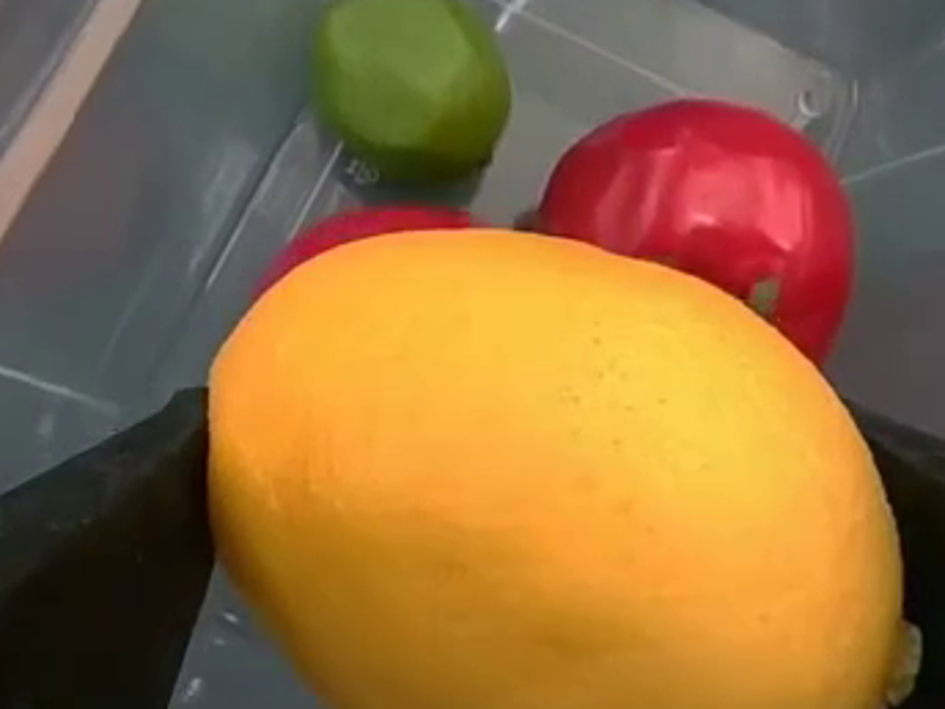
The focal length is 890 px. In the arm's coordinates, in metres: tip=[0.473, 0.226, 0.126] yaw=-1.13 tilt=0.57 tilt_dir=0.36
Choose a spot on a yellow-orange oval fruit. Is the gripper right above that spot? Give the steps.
Yellow-orange oval fruit: pixel (550, 487)
Spot straight below the gripper: (516, 429)
Offset right in the picture ≈ -0.002 m
Offset up in the picture ≈ -0.007 m
Picture right, in the arm's axes = (cos(yaw), sin(yaw)) = (cos(-1.13), sin(-1.13)) = (0.427, -0.904)
Picture up, in the arm's axes = (-sin(yaw), cos(yaw)) = (0.904, 0.427)
Move = offset right × picture right + offset up × picture up = -0.002 × (0.427, -0.904) + (-0.007) × (0.904, 0.427) = (-0.007, -0.001) m
Goal = tip + move = (0.473, 0.226) + (-0.007, -0.001) = (0.466, 0.225) m
Length of the move = √((-0.007)² + (-0.001)²) = 0.007 m
Lined up (within 0.02 m)? 0.007 < 0.02, so yes
